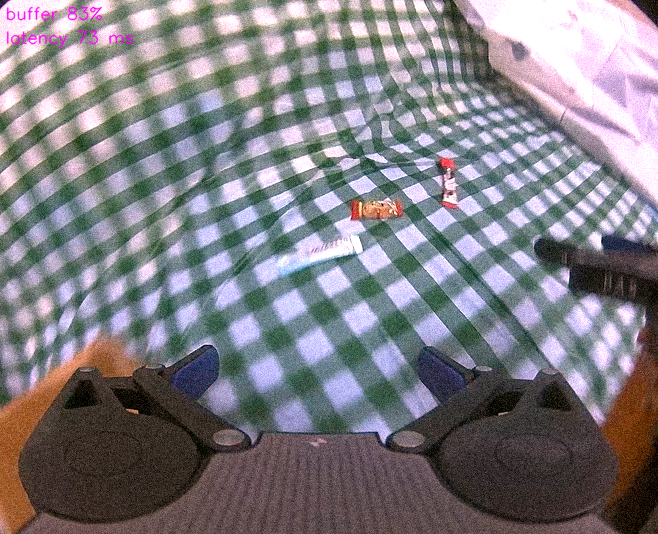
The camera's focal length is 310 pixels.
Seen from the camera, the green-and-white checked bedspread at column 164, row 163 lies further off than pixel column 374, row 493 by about 356 mm.
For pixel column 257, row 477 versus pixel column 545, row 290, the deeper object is pixel column 545, row 290.
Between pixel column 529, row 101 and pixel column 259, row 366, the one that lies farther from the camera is pixel column 529, row 101.
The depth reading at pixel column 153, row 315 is 361 mm.
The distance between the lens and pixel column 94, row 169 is 348 mm.
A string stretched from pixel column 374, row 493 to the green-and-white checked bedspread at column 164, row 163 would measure 480 mm.
